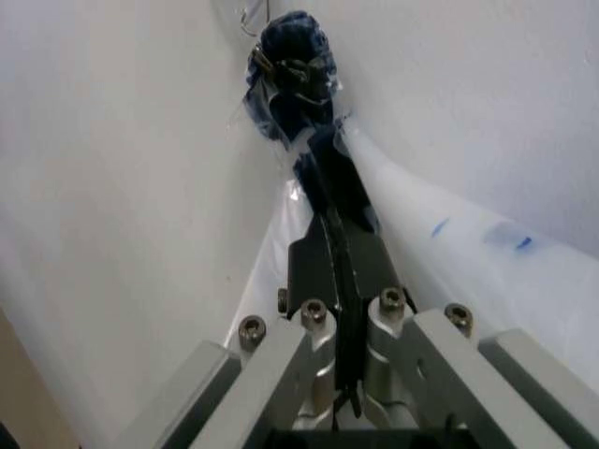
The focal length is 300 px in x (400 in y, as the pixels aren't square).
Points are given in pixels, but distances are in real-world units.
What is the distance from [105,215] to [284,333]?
322mm

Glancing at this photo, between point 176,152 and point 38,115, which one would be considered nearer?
point 176,152

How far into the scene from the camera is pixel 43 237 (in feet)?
1.374

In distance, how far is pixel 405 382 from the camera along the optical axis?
85 millimetres

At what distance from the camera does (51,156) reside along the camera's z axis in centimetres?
34.6

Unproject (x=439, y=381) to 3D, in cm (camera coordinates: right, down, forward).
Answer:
(3.4, 2.7, 7.0)

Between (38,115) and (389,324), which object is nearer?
(389,324)

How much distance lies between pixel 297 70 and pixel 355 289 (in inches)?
3.29

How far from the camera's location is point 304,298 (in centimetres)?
10.1

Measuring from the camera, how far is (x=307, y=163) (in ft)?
0.471

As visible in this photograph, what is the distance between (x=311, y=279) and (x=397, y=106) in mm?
92

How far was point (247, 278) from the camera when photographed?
0.813ft

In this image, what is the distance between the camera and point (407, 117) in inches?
6.15

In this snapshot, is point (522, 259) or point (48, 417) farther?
point (48, 417)

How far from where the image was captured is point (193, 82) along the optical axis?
0.219 meters

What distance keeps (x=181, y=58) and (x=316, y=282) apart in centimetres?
17.9

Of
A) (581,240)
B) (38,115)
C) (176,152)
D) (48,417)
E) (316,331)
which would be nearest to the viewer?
(316,331)

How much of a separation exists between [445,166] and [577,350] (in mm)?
88

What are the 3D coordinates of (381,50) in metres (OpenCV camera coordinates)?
(0.044, -0.069, 0.155)

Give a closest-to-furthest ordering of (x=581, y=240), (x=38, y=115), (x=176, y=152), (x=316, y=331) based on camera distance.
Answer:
(x=316, y=331) < (x=581, y=240) < (x=176, y=152) < (x=38, y=115)

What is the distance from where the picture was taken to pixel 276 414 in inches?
2.60

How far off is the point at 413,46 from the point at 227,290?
0.645 feet

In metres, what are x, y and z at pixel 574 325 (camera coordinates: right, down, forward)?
(0.131, 0.034, 0.141)
